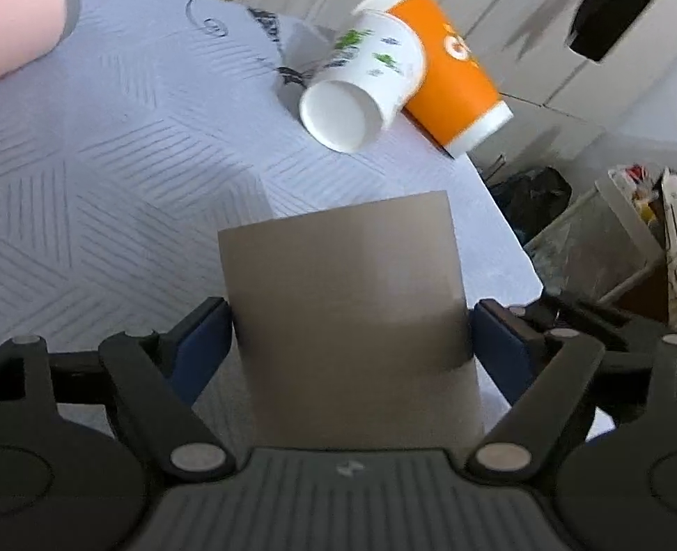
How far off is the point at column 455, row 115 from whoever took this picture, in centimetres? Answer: Depth: 35.9 centimetres.
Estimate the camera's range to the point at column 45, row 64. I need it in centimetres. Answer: The camera is 21.6 centimetres from the point at column 45, row 64.
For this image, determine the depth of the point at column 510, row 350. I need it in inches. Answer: It's roughly 4.7 inches from the lens.
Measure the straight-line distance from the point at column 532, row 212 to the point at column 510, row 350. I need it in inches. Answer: Best guess: 48.2 inches.
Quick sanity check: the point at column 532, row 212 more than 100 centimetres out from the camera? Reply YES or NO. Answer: YES
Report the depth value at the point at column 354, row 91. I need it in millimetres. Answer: I'd say 278 millimetres.
